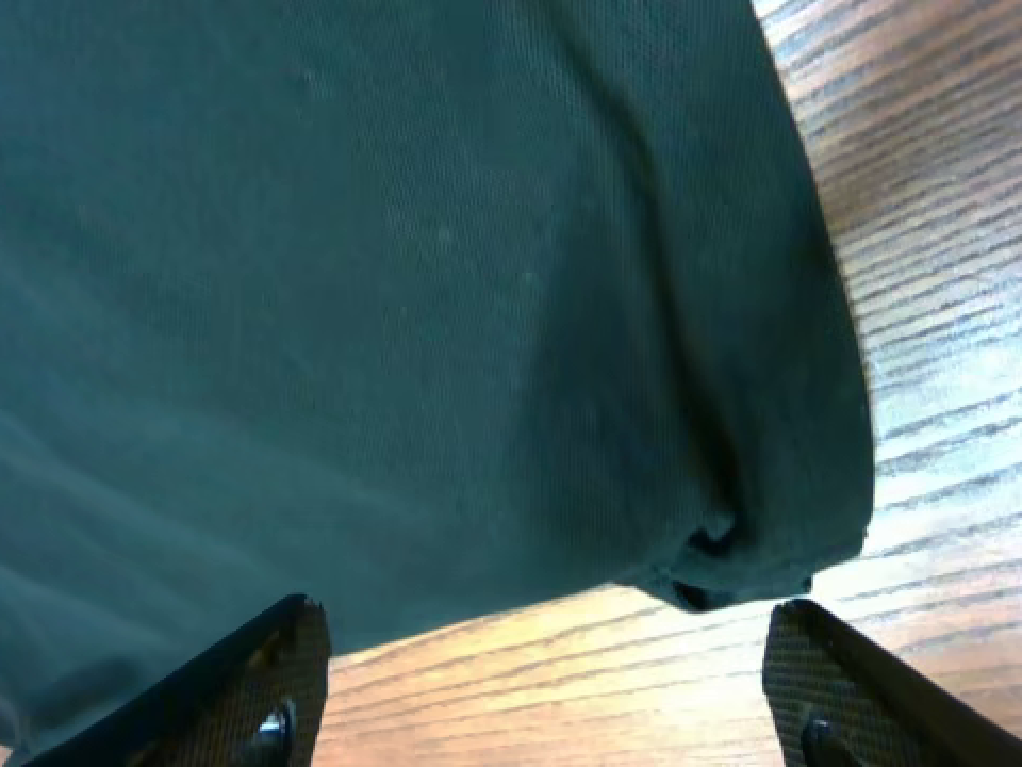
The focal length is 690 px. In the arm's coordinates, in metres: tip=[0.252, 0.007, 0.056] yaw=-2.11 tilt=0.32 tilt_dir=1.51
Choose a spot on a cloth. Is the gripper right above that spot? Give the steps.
Cloth: at (360, 312)
Going straight down, the gripper lands at: (634, 384)
Error right in the image ≈ -0.065 m
Error up in the image ≈ 0.007 m
Image right, in the arm's axes = (cos(yaw), sin(yaw)) = (cos(-2.11), sin(-2.11)) = (-0.513, -0.858)
Image up, in the arm's axes = (-sin(yaw), cos(yaw)) = (0.858, -0.513)
Move = error right × image right + error up × image up = -0.065 × (-0.513, -0.858) + 0.007 × (0.858, -0.513) = (0.039, 0.052) m
New position = tip + move = (0.252, 0.007) + (0.039, 0.052) = (0.291, 0.059) m
Length of the move = √(0.039² + 0.052²) = 0.065 m
Lined up (within 0.02 m)? 0.065 ≥ 0.02, so no
